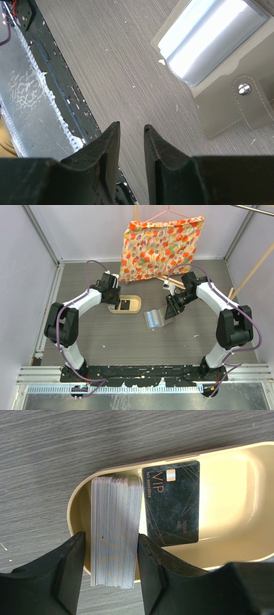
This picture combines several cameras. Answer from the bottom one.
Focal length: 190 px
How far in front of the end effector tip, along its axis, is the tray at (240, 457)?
7.0 cm
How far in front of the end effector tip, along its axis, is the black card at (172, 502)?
4.4 cm
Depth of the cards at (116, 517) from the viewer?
13.5 cm
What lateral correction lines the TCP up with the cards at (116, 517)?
right by 0.5 cm
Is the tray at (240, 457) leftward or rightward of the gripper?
right
